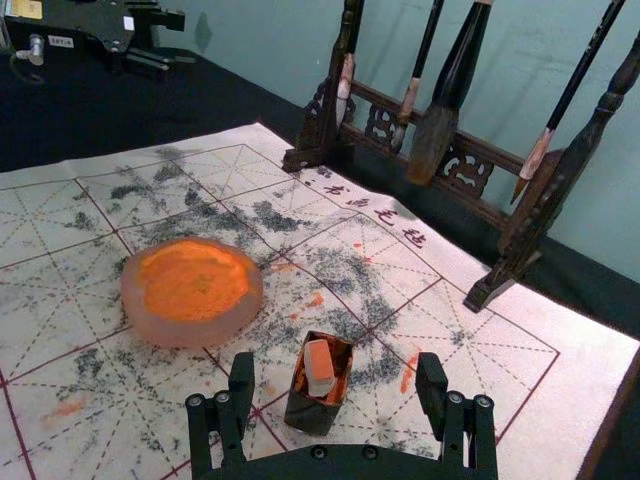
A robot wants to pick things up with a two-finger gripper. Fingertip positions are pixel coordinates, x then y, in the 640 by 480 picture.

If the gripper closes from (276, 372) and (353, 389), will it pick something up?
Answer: Yes

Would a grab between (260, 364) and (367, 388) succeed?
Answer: Yes

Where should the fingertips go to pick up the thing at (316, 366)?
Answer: [[291, 443], [341, 310]]

